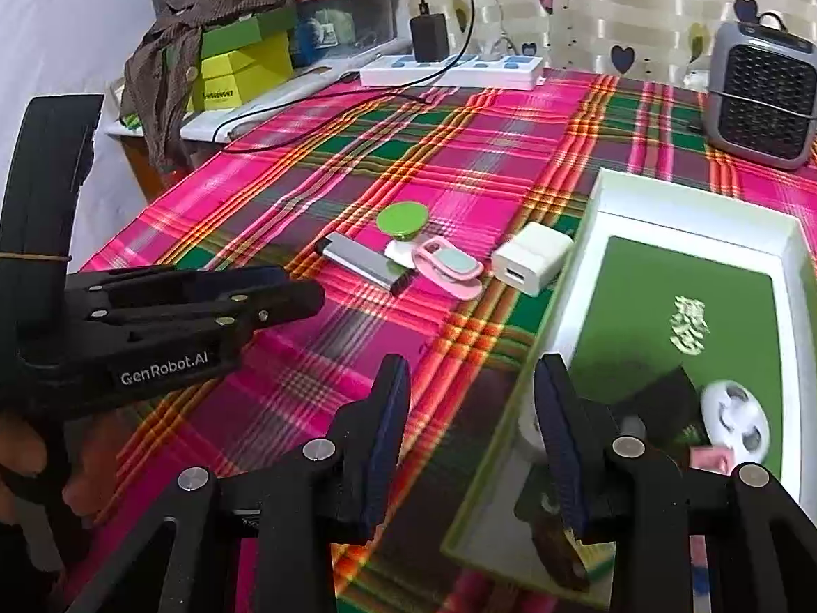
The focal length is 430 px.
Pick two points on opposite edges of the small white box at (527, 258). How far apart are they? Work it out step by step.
Real size: about 4.3 cm
Endpoints: (513, 287), (545, 226)
Size in pixels = sqrt((545 - 513)^2 + (287 - 226)^2) = 69 px
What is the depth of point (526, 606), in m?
0.12
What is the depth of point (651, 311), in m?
0.22
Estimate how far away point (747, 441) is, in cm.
13.9
